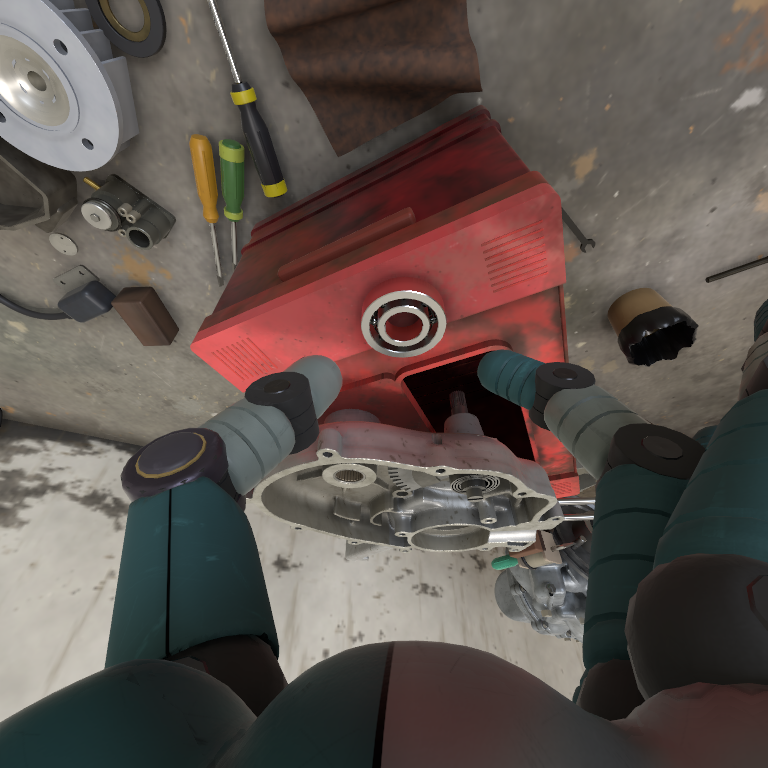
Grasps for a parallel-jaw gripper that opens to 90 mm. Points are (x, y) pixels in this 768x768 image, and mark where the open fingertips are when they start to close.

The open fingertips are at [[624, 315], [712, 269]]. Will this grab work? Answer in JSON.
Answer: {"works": false, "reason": "slips"}

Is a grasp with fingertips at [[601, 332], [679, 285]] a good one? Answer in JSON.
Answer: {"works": false, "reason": "slips"}

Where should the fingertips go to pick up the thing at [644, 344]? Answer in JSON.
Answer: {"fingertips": [[614, 349], [691, 308]]}

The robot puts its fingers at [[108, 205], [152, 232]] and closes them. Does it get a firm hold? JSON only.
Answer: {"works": false, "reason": "too_narrow"}

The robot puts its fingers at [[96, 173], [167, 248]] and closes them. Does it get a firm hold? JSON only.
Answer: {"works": true}

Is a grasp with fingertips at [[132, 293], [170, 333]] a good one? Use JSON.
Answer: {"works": false, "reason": "finger_hits_object"}

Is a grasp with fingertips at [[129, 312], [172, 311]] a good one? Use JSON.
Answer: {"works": true}

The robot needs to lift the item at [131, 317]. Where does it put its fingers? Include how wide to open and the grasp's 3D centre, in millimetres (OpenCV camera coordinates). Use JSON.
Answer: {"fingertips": [[106, 287], [166, 291]], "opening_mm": 74, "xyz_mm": [-320, -123, 445]}

